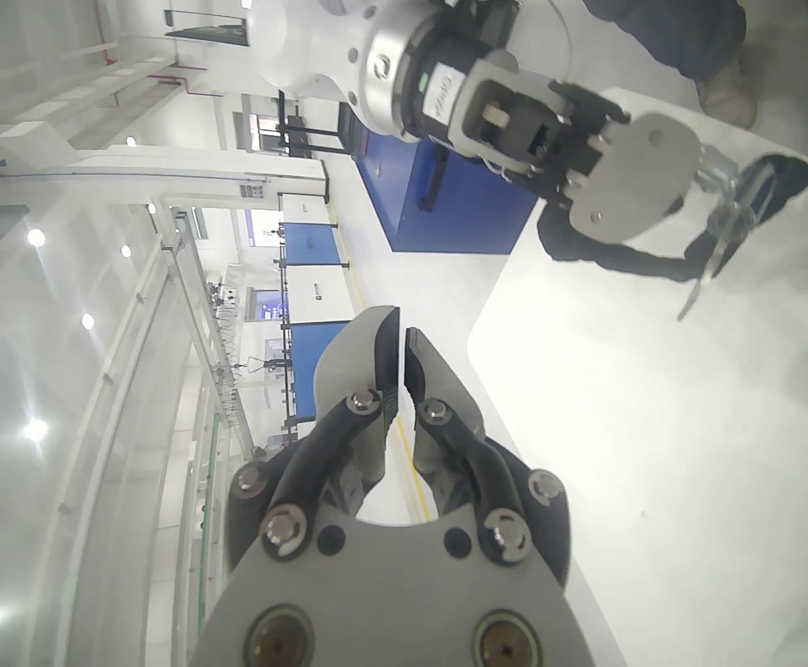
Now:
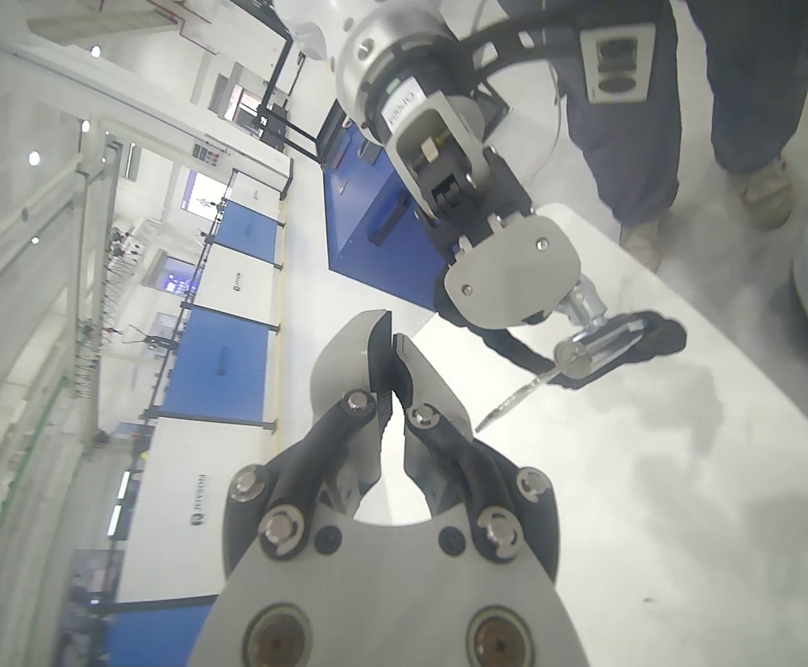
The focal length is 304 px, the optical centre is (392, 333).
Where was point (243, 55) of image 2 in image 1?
[245, 84]
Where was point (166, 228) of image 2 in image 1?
[246, 268]
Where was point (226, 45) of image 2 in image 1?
[227, 82]
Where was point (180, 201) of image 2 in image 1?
[247, 240]
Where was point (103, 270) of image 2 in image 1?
[214, 320]
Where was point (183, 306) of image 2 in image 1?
[283, 327]
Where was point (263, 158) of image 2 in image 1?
[298, 171]
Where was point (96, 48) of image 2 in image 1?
[129, 138]
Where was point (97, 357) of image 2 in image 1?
[235, 390]
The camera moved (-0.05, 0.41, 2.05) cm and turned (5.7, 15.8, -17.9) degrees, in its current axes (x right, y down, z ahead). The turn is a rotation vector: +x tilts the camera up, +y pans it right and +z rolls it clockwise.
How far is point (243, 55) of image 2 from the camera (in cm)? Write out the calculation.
Same point in image 1: (245, 84)
Lens distortion: too large to triangulate
Estimated depth ≈ 508.6 cm
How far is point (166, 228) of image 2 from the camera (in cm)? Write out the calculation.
Same point in image 1: (246, 268)
Lens distortion: too large to triangulate
Estimated depth ≈ 564.5 cm
